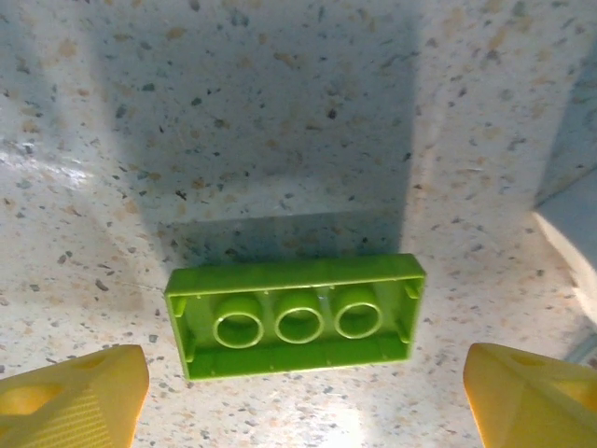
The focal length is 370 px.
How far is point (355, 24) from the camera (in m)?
0.075
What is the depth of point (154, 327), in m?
0.107
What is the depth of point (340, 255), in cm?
10.2
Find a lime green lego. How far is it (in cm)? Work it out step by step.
Position in the image: (297, 315)
Opposite edges: (172, 325), (419, 303)
Apparent span = √((419 − 172)² + (325 − 303)²) = 248 px
Actual span ≈ 6.2 cm
Depth = focal length × actual span ÷ apparent span = 370 × 6.2 ÷ 248 = 9.2 cm
